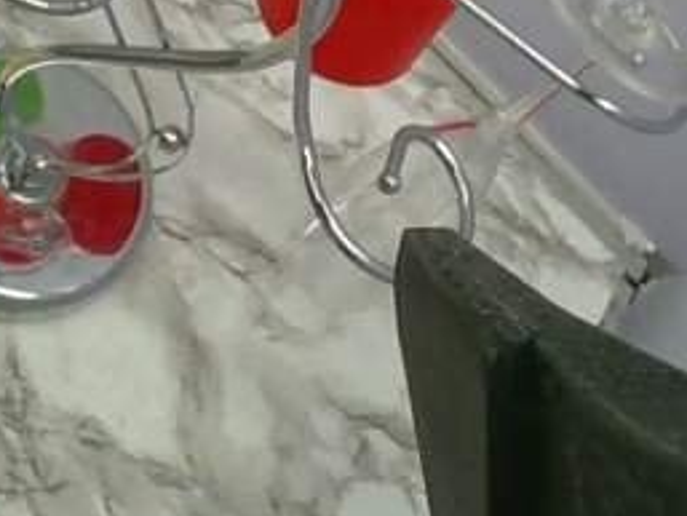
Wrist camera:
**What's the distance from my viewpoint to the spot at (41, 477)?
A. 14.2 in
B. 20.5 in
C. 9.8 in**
B. 20.5 in

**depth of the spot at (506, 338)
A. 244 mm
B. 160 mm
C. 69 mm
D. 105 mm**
D. 105 mm

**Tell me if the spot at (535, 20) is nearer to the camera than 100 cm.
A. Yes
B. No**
A. Yes

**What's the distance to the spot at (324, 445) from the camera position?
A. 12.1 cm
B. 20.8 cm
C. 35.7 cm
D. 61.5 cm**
D. 61.5 cm

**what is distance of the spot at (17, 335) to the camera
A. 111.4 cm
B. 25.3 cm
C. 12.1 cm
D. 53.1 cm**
D. 53.1 cm

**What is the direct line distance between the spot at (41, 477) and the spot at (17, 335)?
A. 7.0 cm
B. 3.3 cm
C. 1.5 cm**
A. 7.0 cm

